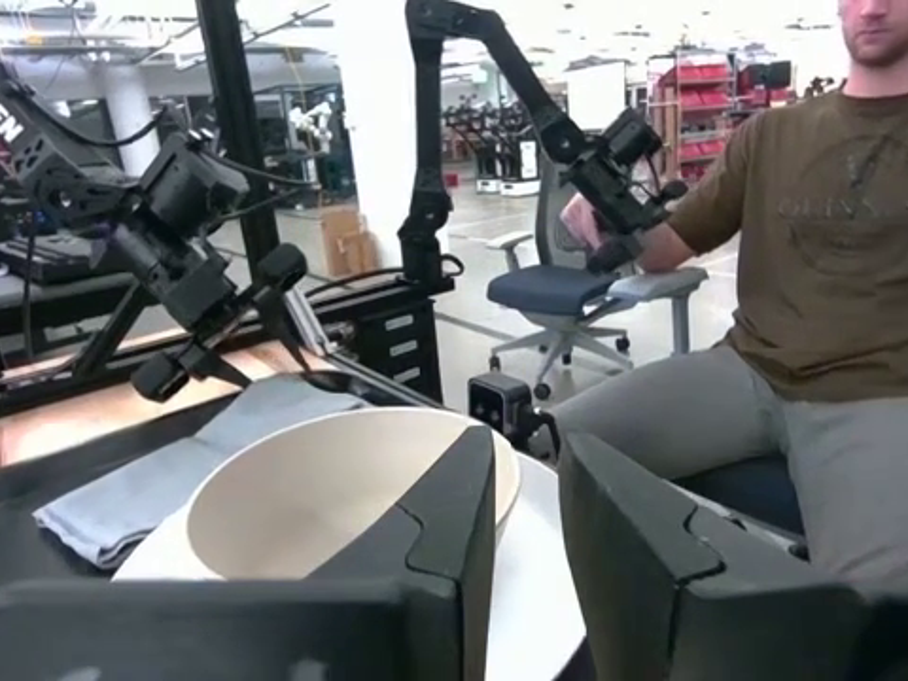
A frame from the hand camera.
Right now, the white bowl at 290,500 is 295mm from the gripper tips.
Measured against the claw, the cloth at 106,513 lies left.
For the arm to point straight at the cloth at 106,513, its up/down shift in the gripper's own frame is 192mm down.
